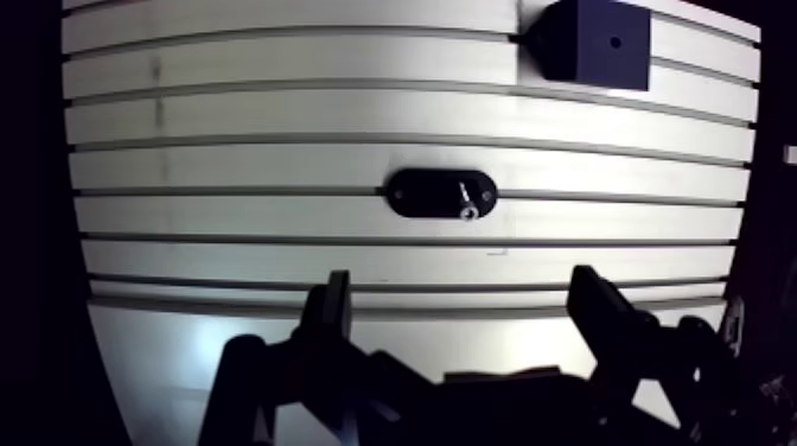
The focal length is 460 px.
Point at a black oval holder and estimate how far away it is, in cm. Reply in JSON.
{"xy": [415, 191], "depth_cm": 41.6}
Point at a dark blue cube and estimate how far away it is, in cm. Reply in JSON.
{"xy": [592, 43], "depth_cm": 32.0}
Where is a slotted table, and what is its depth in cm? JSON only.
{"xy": [237, 112], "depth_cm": 40.2}
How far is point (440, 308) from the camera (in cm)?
46.8
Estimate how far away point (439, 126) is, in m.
0.409
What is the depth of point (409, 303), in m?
0.465
